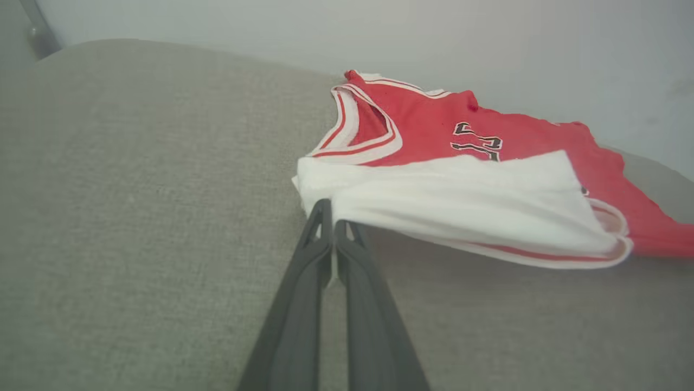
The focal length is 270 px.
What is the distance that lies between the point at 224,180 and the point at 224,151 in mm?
32

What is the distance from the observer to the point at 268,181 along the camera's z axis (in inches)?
8.04

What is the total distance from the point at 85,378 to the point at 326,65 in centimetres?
56.0

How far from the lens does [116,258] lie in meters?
0.146

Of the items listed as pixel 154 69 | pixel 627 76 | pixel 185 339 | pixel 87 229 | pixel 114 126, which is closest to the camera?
pixel 185 339

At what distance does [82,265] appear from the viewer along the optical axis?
14.0cm

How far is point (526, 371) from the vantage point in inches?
6.24

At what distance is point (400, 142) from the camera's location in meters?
0.278

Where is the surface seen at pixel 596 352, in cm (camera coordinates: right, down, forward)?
(17.6, 11.7, 17.5)

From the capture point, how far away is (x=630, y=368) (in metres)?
0.173

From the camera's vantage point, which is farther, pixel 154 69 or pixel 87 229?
pixel 154 69

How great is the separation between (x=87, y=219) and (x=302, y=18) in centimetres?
47.8

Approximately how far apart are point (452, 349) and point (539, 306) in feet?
0.270

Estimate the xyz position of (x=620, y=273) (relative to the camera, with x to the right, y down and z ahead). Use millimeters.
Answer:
(243, 77, 222)

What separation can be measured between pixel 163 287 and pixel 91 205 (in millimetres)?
79

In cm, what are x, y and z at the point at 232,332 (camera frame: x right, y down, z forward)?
(-5.9, 7.6, 13.7)

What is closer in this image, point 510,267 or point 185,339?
point 185,339

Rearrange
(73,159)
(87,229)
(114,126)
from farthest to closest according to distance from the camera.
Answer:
(114,126), (73,159), (87,229)

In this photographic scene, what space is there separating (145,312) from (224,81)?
9.41 inches

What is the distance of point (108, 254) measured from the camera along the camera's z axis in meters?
0.146

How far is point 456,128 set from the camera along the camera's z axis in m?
0.326

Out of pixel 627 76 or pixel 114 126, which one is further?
pixel 627 76

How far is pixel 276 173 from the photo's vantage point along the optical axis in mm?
211
